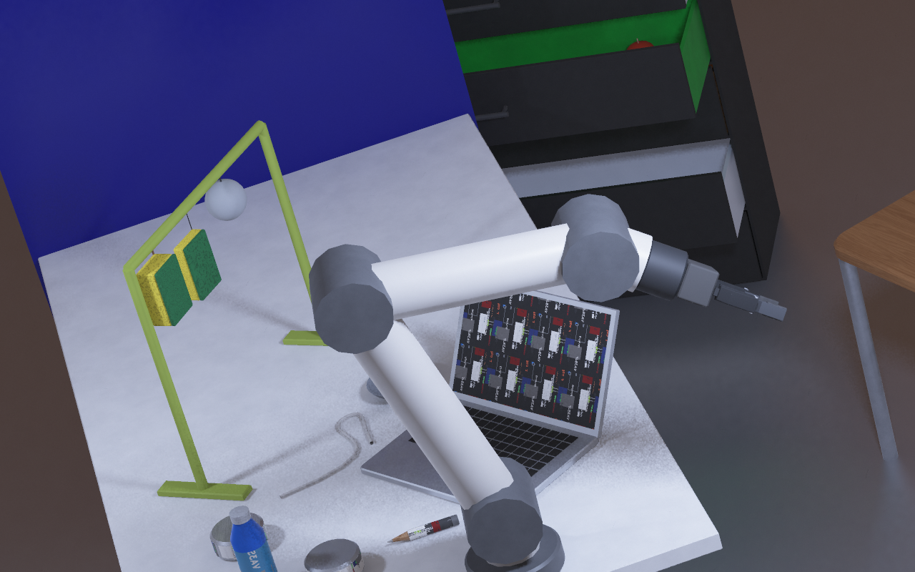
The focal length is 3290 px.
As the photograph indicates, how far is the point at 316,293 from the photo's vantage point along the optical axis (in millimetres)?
4497

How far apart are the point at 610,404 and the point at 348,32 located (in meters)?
1.180

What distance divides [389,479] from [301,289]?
2.312 feet

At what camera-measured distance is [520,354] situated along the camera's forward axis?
16.759 feet

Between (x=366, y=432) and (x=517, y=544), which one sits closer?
(x=517, y=544)

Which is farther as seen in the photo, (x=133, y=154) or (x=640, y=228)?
(x=640, y=228)

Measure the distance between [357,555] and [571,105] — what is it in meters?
1.620

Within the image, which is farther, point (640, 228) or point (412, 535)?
point (640, 228)

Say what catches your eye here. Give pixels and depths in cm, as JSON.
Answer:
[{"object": "ball", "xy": [226, 199], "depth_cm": 517.4}, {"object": "marker", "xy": [427, 529], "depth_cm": 489.4}]

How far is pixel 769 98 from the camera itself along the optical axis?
7.320 m

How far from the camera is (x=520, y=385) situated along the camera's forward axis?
16.755ft

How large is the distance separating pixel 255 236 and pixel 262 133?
2.043 feet

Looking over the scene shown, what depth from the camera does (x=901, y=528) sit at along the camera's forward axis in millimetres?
5772

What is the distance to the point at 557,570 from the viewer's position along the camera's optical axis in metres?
4.721

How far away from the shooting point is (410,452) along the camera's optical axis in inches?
200.52

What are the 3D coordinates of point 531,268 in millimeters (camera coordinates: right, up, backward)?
(102, 24, -4533)

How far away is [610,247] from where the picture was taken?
178.10 inches

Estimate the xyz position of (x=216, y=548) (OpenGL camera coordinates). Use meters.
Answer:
(-0.364, -0.397, -4.974)
